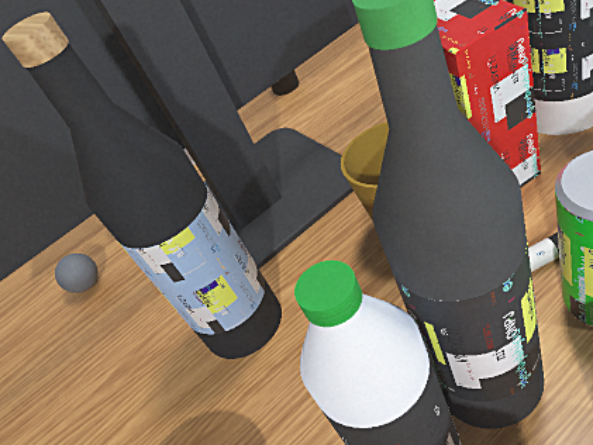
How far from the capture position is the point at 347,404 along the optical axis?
11.53 inches

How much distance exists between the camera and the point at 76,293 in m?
0.662

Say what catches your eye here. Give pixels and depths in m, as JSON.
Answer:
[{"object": "monitor", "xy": [126, 20], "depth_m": 0.471}, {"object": "bottle", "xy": [152, 200], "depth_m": 0.398}, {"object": "ball", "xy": [76, 272], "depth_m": 0.631}]

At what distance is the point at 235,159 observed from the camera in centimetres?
58.2

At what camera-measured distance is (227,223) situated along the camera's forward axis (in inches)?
18.32

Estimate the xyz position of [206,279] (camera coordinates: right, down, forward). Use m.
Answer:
(-0.068, 0.043, 0.451)

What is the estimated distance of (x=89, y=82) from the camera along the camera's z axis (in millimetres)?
370

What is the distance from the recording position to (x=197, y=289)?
45.4cm

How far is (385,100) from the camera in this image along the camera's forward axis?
0.252 meters

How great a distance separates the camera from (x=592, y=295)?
39.0cm
